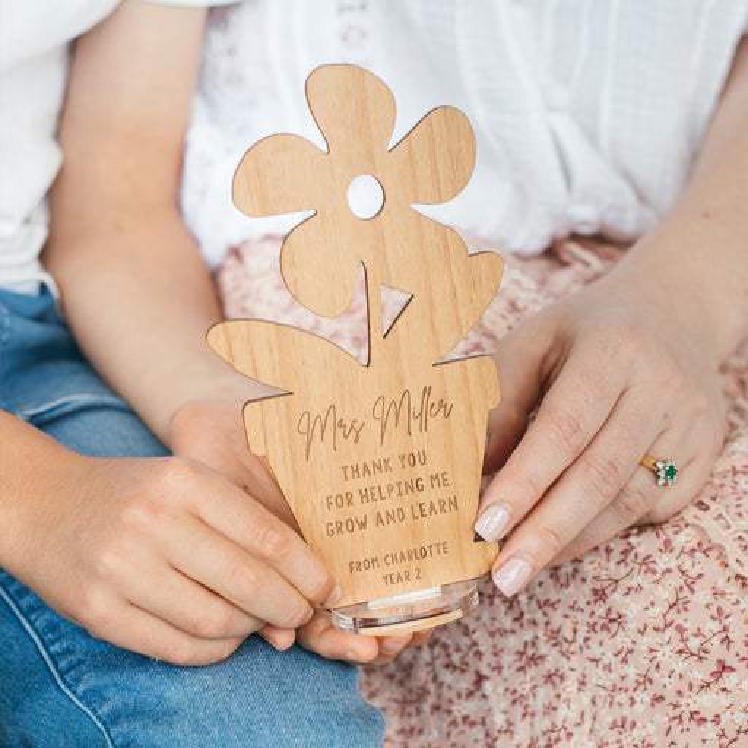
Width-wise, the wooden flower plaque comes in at 90 millimeters.
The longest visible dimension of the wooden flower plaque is 193 millimeters.
